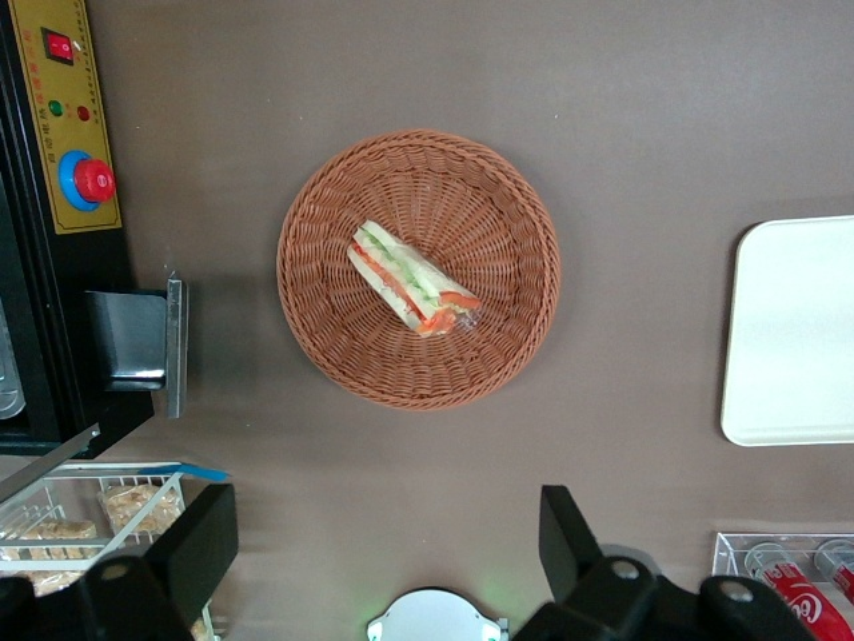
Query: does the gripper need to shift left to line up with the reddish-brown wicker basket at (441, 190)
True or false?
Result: false
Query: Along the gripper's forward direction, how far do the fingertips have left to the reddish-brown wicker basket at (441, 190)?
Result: 16.0 in
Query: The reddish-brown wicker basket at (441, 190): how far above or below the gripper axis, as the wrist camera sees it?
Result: 5.1 in up
